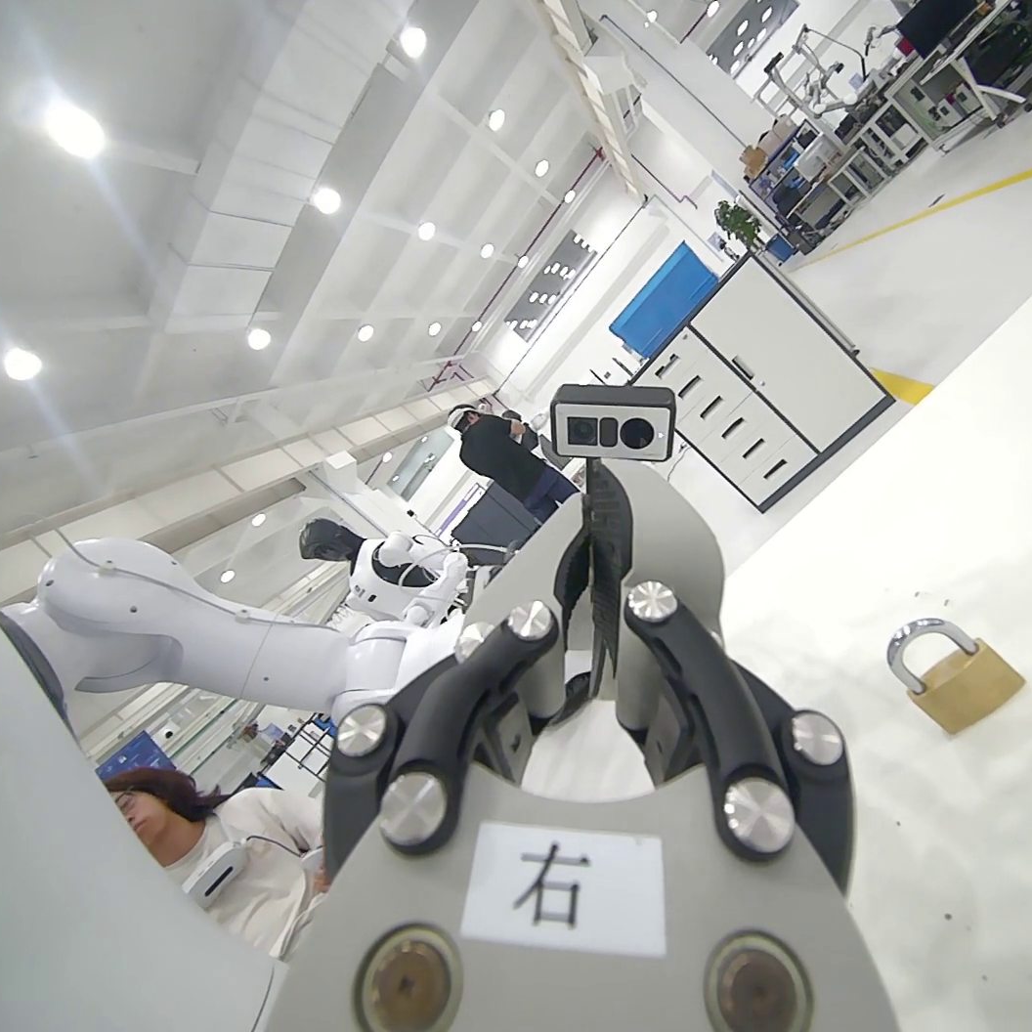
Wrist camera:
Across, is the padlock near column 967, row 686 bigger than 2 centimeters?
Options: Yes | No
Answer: Yes
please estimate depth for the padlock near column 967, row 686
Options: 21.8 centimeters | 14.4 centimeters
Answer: 21.8 centimeters
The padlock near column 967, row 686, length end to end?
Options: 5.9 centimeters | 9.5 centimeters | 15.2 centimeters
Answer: 5.9 centimeters
